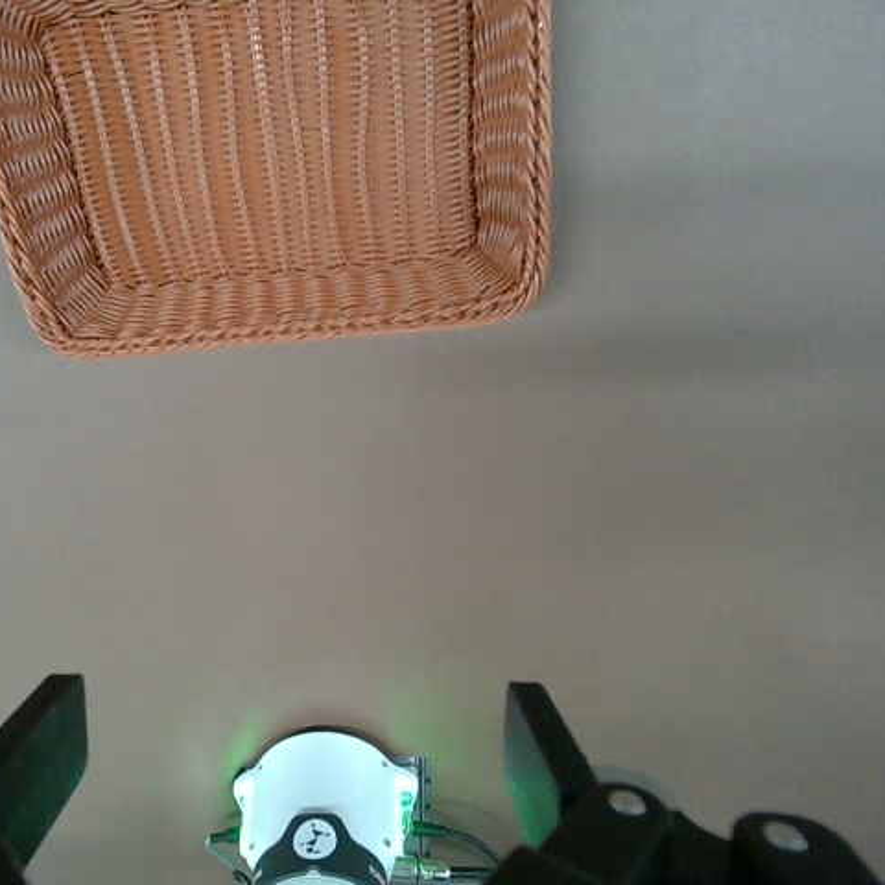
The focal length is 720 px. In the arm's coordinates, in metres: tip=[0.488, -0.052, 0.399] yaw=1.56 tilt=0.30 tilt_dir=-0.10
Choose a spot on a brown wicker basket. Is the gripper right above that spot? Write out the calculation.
Brown wicker basket: pixel (520, 220)
Going straight down, the gripper lands at: (340, 328)
Error right in the picture ≈ 0.119 m
Error up in the picture ≈ 0.079 m
Picture right, in the arm's axes = (cos(yaw), sin(yaw)) = (cos(1.56), sin(1.56)) = (0.011, 1.000)
Picture up, in the arm's axes = (-sin(yaw), cos(yaw)) = (-1.000, 0.011)
Move = error right × picture right + error up × picture up = 0.119 × (0.011, 1.000) + 0.079 × (-1.000, 0.011) = (-0.078, 0.120) m
Target = tip + move = (0.488, -0.052) + (-0.078, 0.120) = (0.410, 0.068) m
Length of the move = √((-0.078)² + 0.120²) = 0.143 m
Lined up (within 0.02 m)? 0.143 ≥ 0.02, so no
